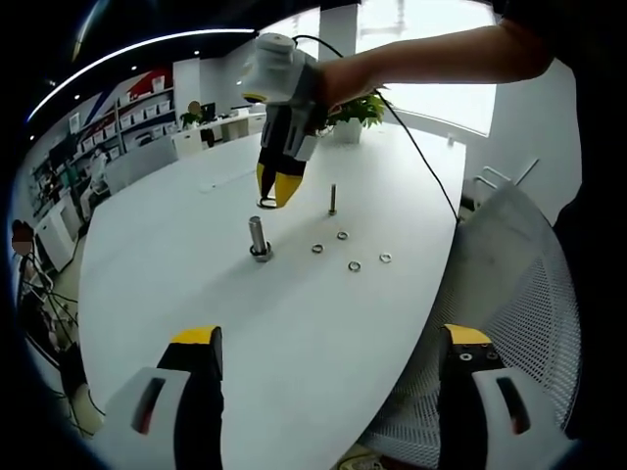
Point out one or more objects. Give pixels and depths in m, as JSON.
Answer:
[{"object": "large upright bolt", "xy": [258, 238], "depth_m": 0.278}, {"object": "small upright bolt", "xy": [333, 198], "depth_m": 0.380}, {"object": "large washer", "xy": [265, 202], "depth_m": 0.265}]

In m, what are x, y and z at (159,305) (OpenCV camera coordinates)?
(-0.236, 0.094, 0.216)

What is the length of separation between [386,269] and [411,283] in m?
0.04

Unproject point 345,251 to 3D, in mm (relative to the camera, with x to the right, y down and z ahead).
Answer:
(33, 17, 319)

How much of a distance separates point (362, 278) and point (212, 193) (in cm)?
44.7

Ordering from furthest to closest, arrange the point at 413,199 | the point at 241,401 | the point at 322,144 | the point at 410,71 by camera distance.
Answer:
the point at 322,144 → the point at 413,199 → the point at 410,71 → the point at 241,401

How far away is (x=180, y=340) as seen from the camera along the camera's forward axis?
0.239 ft

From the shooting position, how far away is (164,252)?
0.996 feet

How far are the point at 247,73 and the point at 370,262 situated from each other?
0.942 feet

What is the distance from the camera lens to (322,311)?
9.24 inches

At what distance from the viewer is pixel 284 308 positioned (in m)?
0.24

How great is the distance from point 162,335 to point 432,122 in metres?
2.68

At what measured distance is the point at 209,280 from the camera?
0.26 meters

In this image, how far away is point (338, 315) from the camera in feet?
0.76

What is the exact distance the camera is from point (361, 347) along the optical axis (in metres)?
0.20

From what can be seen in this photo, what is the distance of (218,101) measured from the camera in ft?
11.91

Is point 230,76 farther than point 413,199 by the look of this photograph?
Yes

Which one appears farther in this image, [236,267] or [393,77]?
[236,267]
